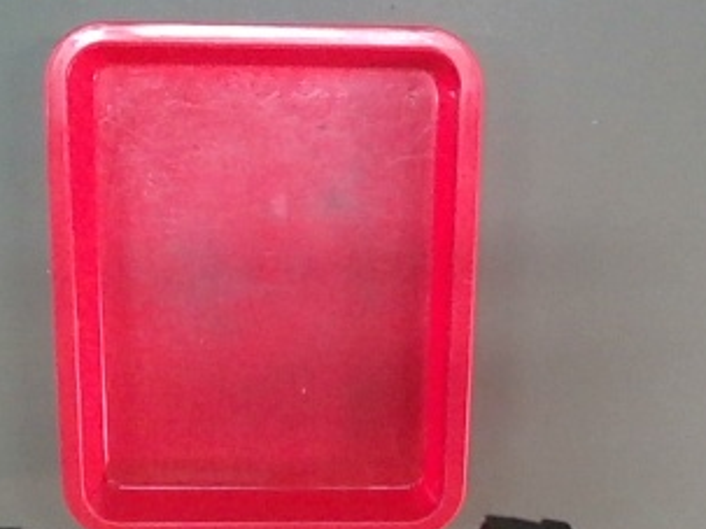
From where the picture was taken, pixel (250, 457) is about 61 cm away.
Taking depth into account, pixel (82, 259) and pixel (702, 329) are 41 cm apart.
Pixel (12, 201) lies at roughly 58 cm from the camera.
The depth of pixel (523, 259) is 60 cm.
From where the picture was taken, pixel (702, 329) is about 62 cm away.
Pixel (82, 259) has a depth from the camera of 57 cm.
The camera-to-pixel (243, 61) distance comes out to 56 cm.
